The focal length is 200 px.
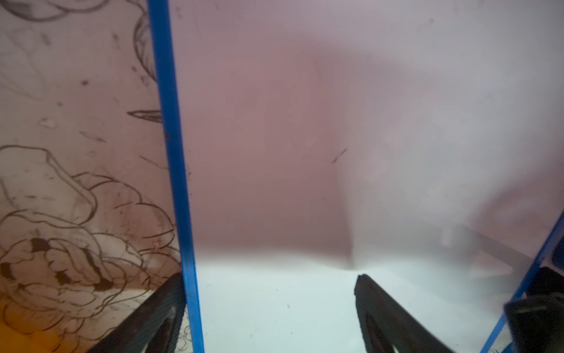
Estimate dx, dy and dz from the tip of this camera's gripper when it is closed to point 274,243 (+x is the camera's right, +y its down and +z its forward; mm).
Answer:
(0, -19, -2)

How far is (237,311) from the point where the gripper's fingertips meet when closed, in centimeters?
2.7

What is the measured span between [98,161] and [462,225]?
0.553ft

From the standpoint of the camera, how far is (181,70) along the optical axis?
6.4 cm

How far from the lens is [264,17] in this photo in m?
0.062

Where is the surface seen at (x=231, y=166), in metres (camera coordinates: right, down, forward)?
(-0.016, -0.002, 0.078)

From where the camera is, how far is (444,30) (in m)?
0.069

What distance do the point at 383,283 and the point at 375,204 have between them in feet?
0.169

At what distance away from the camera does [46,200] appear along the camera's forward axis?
7.2 cm

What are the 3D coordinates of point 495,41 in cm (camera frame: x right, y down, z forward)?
(8.1, -4.5, 7.2)

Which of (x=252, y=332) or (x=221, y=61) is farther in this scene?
(x=252, y=332)

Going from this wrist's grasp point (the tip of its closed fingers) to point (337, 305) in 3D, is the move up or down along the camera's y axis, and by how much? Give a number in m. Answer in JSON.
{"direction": "down", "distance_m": 0.020}

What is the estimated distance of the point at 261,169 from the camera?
80mm

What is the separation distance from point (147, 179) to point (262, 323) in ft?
0.307

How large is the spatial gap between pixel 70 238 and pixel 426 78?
0.149 m

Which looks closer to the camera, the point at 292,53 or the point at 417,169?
the point at 292,53

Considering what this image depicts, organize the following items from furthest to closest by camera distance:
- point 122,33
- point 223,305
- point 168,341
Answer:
point 223,305
point 168,341
point 122,33

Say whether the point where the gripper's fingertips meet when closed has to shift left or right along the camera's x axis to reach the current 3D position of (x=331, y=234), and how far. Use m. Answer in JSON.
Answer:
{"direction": "right", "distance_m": 0.028}

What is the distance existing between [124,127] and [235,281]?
3.06 inches

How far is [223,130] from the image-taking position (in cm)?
7.3

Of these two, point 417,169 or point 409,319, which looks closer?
point 409,319

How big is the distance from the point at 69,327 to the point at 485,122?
0.206 m

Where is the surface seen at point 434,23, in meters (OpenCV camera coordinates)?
(0.056, -0.048, 0.068)

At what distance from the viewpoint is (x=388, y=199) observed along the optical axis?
93mm

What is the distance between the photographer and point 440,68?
0.241 feet

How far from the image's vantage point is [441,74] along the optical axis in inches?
2.92

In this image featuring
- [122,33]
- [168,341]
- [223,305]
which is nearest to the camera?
[122,33]
